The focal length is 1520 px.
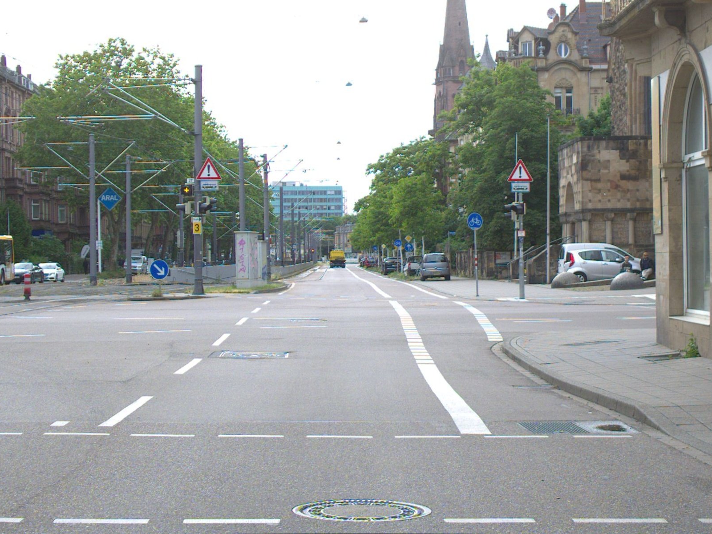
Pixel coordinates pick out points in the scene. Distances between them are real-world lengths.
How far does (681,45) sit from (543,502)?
42.6 ft

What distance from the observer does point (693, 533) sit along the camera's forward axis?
26.4ft

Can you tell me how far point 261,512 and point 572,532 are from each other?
1.76 metres

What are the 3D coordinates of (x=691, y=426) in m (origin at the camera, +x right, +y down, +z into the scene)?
(2.78, 1.31, 12.68)

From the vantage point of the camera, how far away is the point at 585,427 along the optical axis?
1321 centimetres

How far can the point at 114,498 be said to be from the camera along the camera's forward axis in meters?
9.12

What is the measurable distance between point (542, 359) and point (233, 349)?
4.93m

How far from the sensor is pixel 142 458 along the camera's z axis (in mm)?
10915

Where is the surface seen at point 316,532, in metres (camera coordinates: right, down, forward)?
(-0.21, 1.39, 8.04)

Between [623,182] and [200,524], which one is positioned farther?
[623,182]

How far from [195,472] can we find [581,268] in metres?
55.0

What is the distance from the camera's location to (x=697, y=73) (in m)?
20.2

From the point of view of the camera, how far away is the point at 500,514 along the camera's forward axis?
8546 millimetres

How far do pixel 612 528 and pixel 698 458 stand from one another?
324 cm

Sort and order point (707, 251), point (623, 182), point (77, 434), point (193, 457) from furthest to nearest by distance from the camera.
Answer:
point (623, 182), point (707, 251), point (77, 434), point (193, 457)

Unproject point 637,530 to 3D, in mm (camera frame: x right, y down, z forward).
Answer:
(1504, 1396, 8145)

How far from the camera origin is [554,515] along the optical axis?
8.51 m

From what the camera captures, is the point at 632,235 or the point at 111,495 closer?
the point at 111,495

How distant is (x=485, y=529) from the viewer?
322 inches

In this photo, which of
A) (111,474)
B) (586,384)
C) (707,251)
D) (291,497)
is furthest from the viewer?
(707,251)

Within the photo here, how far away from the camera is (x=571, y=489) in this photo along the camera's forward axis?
31.3 feet

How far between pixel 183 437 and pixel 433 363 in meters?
9.74

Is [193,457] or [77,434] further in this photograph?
[77,434]
